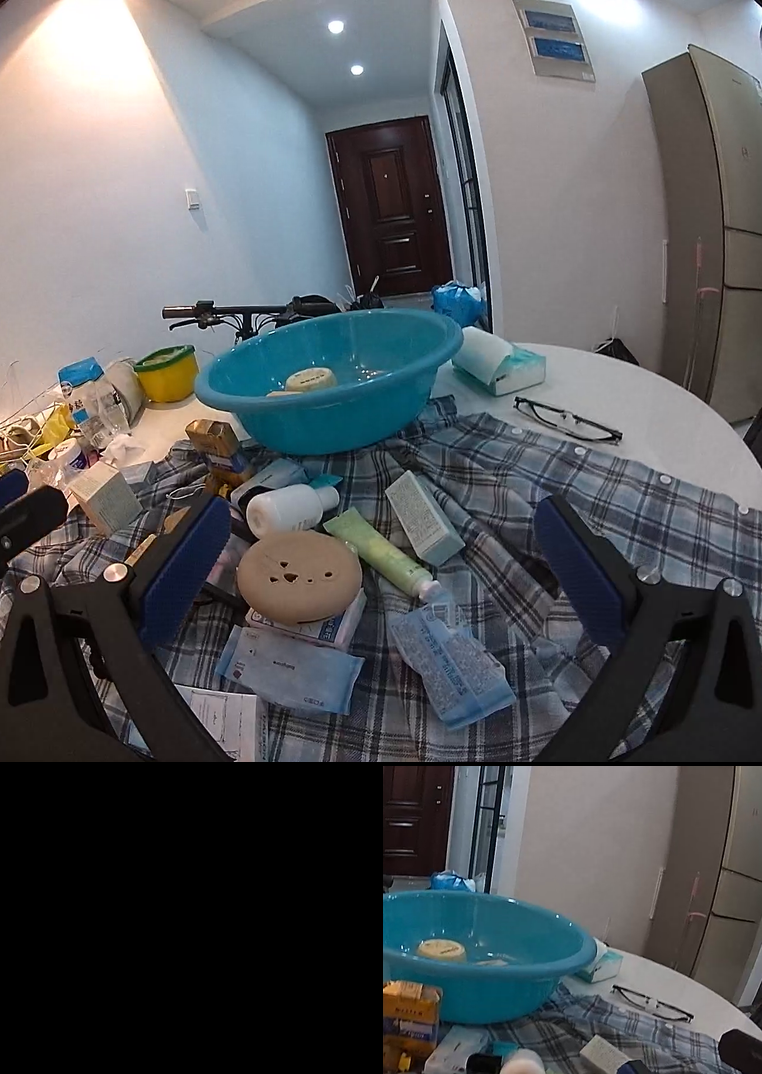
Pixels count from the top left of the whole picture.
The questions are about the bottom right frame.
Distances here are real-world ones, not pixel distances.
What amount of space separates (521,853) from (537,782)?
0.378 m

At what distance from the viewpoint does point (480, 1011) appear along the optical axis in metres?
0.352

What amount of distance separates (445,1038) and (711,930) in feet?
5.675

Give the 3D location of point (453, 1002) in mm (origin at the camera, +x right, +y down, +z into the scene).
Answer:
(-122, 86, 332)

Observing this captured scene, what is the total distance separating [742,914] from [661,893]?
21.07 inches

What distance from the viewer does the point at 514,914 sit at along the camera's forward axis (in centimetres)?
58.4

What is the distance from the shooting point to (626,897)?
208.4 centimetres

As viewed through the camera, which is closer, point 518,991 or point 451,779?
point 518,991

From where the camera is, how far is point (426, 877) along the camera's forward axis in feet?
13.110

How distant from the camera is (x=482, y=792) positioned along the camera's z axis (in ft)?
9.433

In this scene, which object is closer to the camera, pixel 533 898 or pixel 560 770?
pixel 560 770

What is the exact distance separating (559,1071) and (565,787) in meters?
1.597

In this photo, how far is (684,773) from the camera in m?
1.902

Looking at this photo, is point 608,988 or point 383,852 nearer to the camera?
point 608,988

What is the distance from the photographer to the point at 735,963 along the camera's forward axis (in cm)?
198.0

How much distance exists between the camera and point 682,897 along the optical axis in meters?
1.939

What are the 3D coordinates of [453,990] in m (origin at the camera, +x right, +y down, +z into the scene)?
(-0.117, 0.070, 0.320)
